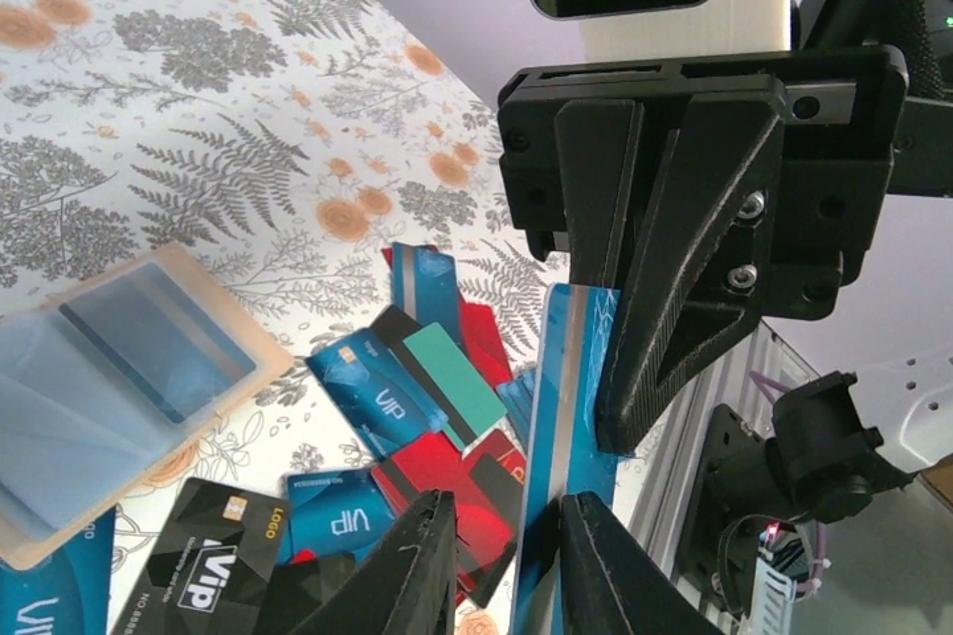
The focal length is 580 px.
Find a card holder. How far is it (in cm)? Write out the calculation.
Position in the image: (102, 377)
Edge pixels: (27, 314), (149, 473)
Apparent size = sqrt((149 - 27)**2 + (473 - 314)**2) = 200 px
Actual size ~ 9.9 cm
Distance from the camera = focal length * actual size / apparent size = 580 * 9.9 / 200 = 28.7 cm
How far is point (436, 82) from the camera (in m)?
0.626
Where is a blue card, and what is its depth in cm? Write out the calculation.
Position in the image: (343, 516)
Edge pixels: (336, 473), (337, 552)
Apparent size = sqrt((337 - 336)**2 + (552 - 473)**2) = 79 px
Actual size ~ 4.2 cm
Distance from the camera = focal length * actual size / apparent size = 580 * 4.2 / 79 = 30.8 cm
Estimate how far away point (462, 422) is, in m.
0.393
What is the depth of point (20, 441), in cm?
24.7
